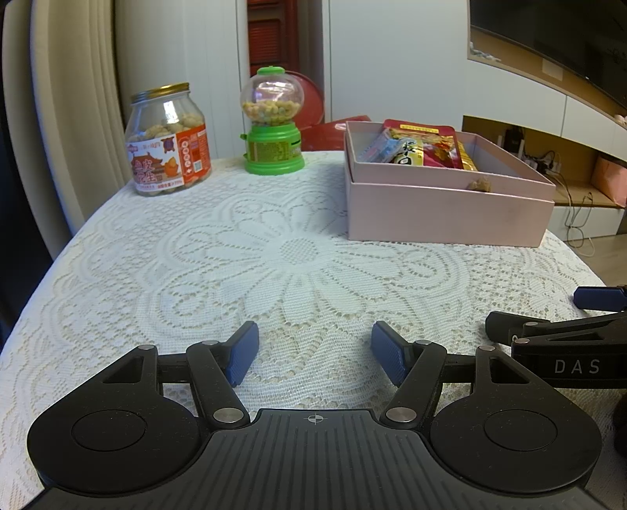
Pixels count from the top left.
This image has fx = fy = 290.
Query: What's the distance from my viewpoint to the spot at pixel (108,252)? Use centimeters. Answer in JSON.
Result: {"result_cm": 23.8}
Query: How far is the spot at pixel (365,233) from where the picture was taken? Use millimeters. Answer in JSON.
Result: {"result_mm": 241}
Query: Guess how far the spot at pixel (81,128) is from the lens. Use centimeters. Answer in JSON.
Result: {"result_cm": 36.8}
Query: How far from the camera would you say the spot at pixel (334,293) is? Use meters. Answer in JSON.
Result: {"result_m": 0.192}
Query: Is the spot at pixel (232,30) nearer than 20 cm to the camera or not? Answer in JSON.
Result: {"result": false}
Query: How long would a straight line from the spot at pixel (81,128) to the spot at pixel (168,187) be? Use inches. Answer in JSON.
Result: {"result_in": 11.0}
